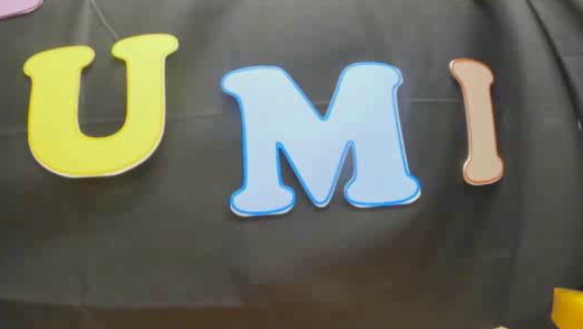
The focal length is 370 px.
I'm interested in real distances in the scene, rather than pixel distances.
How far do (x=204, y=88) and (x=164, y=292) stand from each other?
455 millimetres

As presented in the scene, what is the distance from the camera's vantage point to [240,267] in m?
0.63

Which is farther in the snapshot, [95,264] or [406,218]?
[406,218]

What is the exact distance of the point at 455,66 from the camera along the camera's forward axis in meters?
0.79

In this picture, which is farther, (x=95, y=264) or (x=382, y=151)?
(x=382, y=151)

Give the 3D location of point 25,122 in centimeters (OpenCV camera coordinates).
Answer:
(-55.4, -11.7, 60.5)

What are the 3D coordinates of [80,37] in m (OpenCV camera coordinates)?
(-0.452, -0.345, 0.666)

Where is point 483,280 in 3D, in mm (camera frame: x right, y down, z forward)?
(493, 289, 747)

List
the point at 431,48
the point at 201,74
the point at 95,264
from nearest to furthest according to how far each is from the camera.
1. the point at 95,264
2. the point at 201,74
3. the point at 431,48

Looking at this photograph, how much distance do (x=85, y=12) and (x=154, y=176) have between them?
19.54 inches

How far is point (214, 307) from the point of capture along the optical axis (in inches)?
23.59

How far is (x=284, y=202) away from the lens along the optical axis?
2.138 feet

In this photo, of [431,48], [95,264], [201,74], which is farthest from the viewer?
[431,48]

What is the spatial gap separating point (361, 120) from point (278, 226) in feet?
0.92

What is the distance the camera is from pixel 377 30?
0.79m

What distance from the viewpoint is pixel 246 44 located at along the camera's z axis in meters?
0.71

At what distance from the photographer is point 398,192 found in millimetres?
696

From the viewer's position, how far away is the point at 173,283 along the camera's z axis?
23.52 inches

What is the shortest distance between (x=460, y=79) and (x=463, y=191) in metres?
0.30

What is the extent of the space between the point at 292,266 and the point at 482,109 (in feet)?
2.03

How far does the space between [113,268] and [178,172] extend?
244 millimetres

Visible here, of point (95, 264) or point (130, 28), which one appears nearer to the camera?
point (95, 264)

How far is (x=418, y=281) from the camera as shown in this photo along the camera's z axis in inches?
27.21
